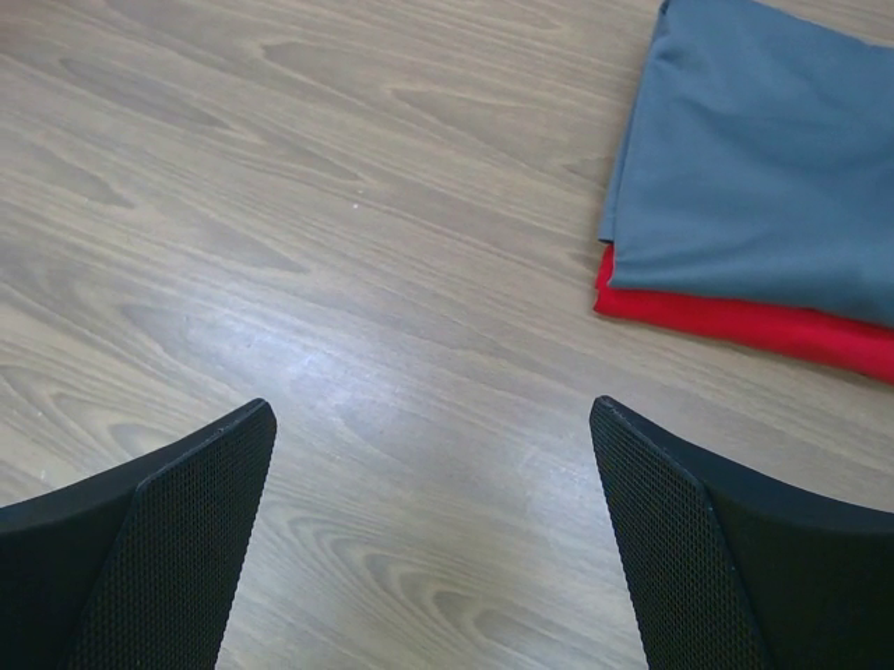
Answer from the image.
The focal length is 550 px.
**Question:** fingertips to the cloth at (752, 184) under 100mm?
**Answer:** nope

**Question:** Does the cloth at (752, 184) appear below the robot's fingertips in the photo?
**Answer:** nope

